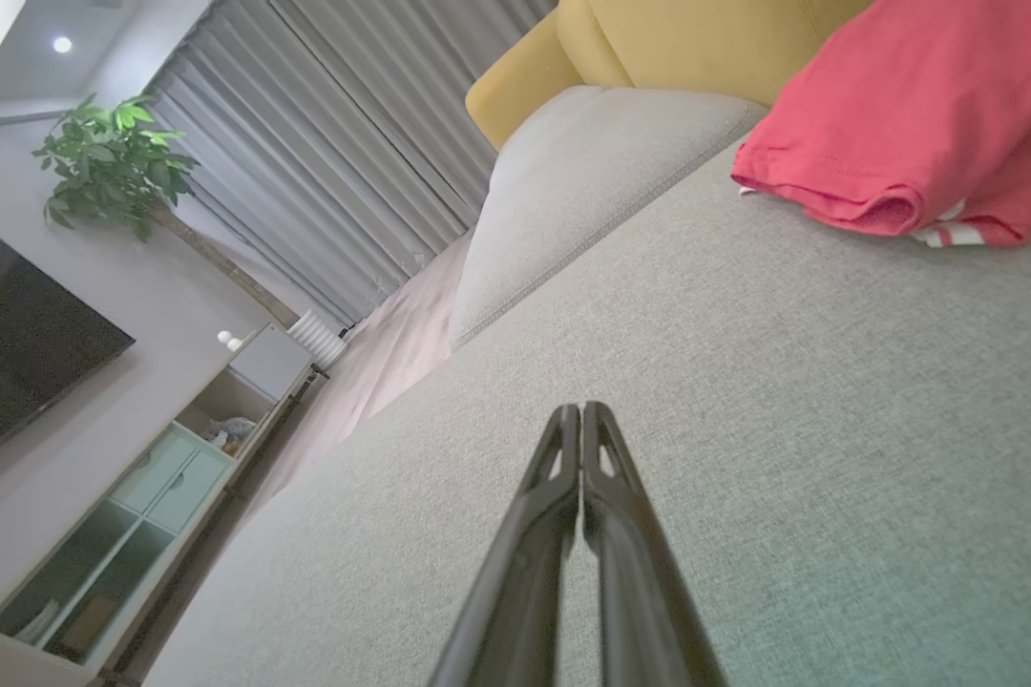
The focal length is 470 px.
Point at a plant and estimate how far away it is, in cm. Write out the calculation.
Pixel: (108, 158)
Endpoints: (59, 224), (153, 128)
Span in the image = √((153 - 59)² + (224 - 128)²) = 134 px
Physical span ≈ 73.6 cm
Depth = focal length × physical span / span in the image = 470 × 73.6 / 134 = 258.1 cm
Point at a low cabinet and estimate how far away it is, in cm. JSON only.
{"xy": [156, 477], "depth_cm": 186.6}
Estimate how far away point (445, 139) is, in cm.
332.3
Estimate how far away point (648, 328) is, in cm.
26.4
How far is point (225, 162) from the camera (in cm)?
325.0
